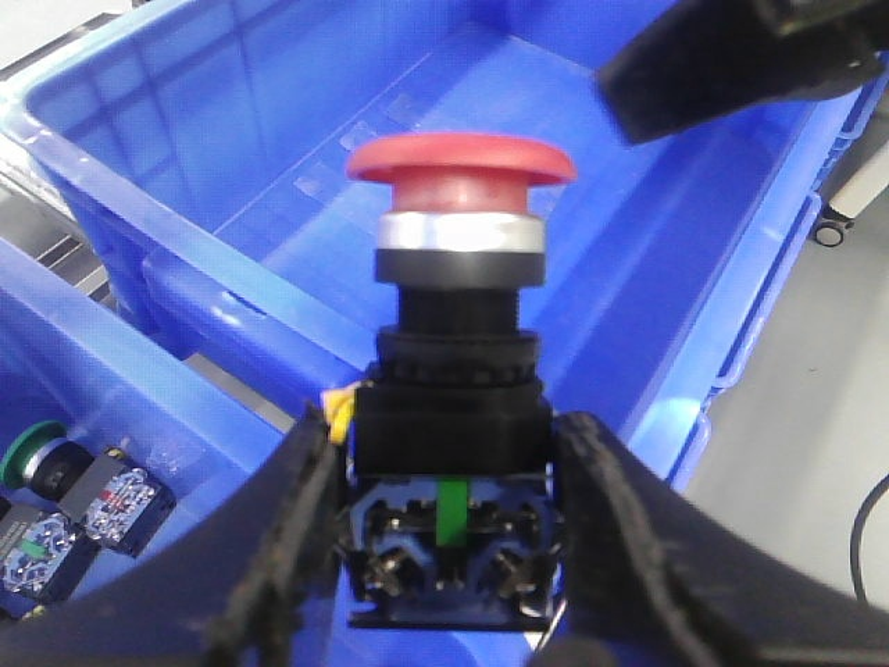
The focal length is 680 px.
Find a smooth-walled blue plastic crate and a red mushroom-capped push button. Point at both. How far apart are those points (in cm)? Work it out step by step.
Smooth-walled blue plastic crate: pixel (196, 128), depth ≈ 39.5 cm
Red mushroom-capped push button: pixel (442, 173), depth ≈ 10.8 cm
Offset in the image plane ≈ 16.3 cm
Depth offset = 39.5 - 10.8 = 28.7 cm
Distance = √(offset in the image plane² + depth offset²) = √(16.3² + 28.7²) = 33.0 cm
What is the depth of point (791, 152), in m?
0.33
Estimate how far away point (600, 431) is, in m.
0.10
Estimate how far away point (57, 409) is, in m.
0.36
